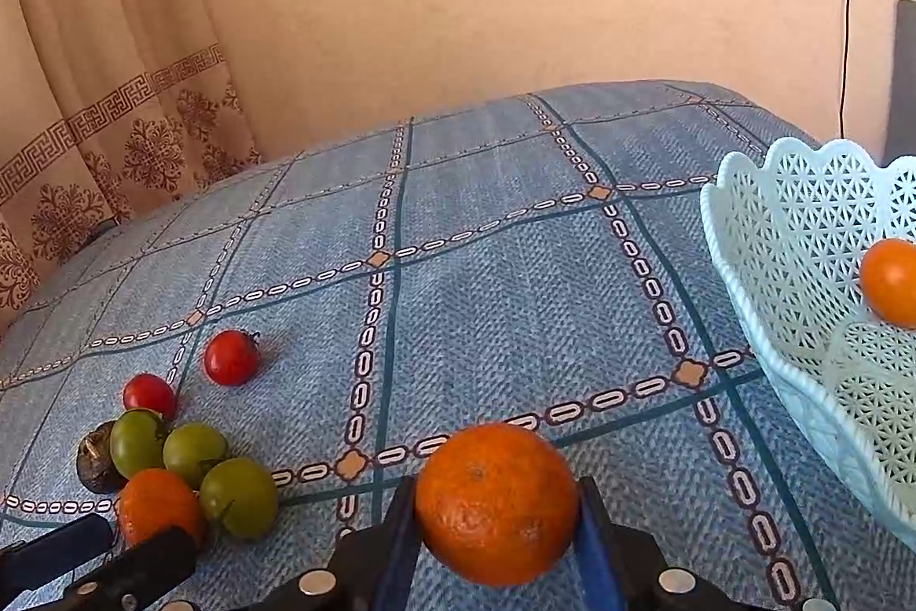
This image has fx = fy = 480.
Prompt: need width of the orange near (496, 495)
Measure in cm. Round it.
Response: 4 cm

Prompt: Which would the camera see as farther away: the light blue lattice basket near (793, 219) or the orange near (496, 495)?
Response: the light blue lattice basket

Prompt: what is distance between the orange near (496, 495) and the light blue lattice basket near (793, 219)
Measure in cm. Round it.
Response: 16 cm

